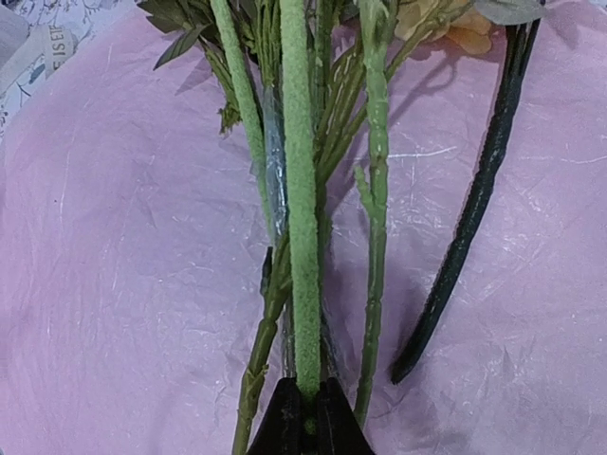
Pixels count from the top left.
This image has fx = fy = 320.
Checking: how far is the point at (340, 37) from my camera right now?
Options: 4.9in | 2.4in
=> 4.9in
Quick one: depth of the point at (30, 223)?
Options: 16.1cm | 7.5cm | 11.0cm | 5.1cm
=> 16.1cm
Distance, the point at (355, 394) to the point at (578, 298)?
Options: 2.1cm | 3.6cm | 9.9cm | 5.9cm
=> 9.9cm
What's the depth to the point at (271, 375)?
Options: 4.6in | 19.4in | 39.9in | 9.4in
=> 4.6in
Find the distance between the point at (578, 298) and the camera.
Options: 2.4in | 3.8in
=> 3.8in
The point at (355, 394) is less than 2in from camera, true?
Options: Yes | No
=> No
